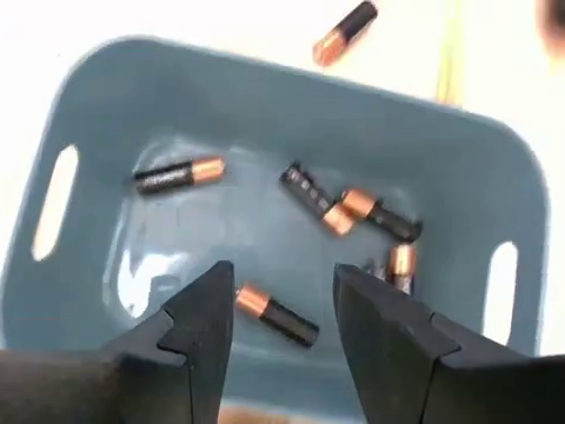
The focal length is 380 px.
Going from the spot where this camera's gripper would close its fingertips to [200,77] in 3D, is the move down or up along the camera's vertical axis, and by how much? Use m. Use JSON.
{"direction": "up", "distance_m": 0.083}

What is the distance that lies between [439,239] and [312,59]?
133mm

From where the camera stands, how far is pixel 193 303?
0.076 m

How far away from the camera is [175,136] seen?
0.698 feet

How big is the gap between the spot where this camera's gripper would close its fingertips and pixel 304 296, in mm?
112

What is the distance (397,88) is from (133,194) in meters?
0.175

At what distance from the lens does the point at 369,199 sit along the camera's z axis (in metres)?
0.221

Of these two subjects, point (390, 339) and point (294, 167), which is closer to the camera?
point (390, 339)

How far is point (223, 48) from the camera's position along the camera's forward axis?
0.232 meters

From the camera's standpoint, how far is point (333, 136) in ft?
0.663

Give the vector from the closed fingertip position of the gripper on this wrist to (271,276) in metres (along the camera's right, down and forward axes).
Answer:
(-0.008, 0.016, 0.106)

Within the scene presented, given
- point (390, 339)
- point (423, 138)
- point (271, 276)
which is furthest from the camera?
point (271, 276)

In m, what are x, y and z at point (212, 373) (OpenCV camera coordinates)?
(-0.014, 0.033, 0.075)

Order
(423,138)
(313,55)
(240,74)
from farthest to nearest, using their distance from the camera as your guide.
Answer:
(313,55), (423,138), (240,74)

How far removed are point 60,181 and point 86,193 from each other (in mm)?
52

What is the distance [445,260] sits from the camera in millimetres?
216

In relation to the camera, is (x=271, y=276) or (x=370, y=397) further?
(x=271, y=276)

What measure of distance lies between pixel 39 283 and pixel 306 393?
0.429 feet

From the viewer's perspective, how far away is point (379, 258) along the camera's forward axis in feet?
0.744

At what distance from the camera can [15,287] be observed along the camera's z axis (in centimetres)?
12.9

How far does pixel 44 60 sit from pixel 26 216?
0.432ft

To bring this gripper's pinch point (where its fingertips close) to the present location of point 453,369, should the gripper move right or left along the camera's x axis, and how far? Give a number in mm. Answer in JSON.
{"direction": "right", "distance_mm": 23}

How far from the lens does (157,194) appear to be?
0.692 ft

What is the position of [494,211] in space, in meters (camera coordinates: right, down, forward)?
(0.101, 0.000, 0.189)

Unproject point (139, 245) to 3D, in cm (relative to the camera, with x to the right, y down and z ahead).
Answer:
(-8.0, 1.9, 20.7)

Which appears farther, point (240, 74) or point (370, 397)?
point (240, 74)

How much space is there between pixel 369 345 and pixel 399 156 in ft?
0.481
